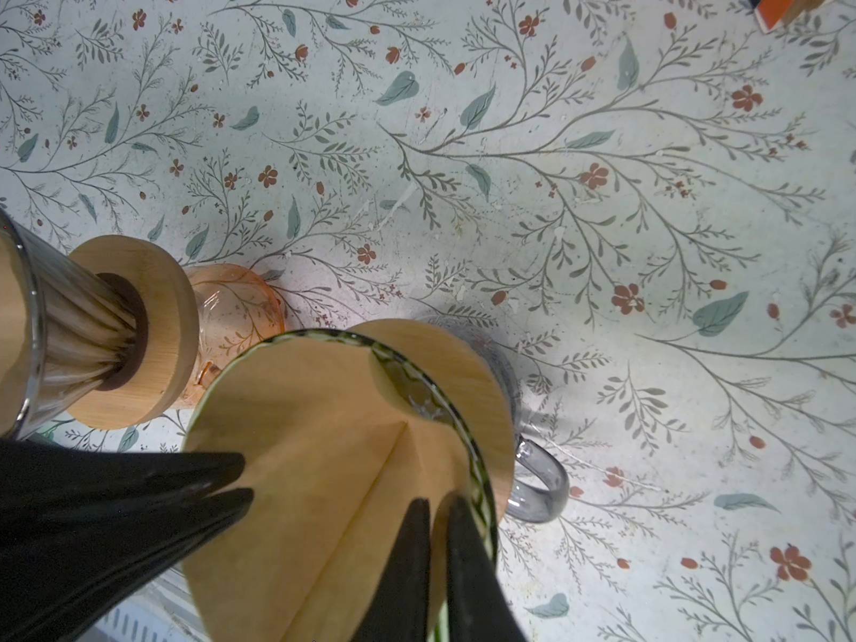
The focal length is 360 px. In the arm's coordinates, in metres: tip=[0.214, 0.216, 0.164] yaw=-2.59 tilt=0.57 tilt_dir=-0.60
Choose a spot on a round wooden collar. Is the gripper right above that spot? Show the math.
Round wooden collar: at (134, 259)
Spot straight below the gripper: (435, 518)
Gap right in the image: about -0.180 m
Gap up in the image: about 0.082 m
Image right, in the arm's axes = (cos(yaw), sin(yaw)) = (cos(-2.59), sin(-2.59)) = (-0.852, -0.524)
Image up, in the arm's axes = (-sin(yaw), cos(yaw)) = (0.524, -0.852)
Move = gap right * image right + gap up * image up = -0.180 * (-0.852, -0.524) + 0.082 * (0.524, -0.852) = (0.196, 0.024) m
New position = tip + move = (0.214, 0.216) + (0.196, 0.024) = (0.410, 0.240) m
Distance to move = sqrt(0.196^2 + 0.024^2) = 0.197 m
Lined up (within 0.02 m)? 0.197 >= 0.02, so no
